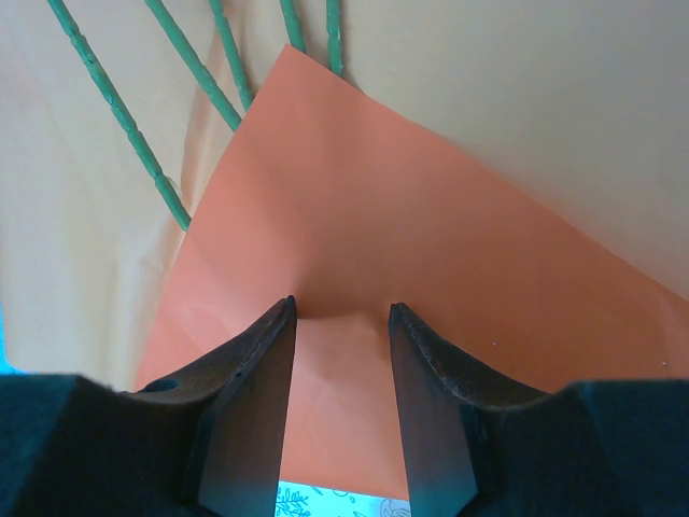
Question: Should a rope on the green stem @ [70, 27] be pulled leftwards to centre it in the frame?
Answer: No

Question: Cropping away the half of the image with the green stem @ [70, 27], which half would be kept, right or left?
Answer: Right

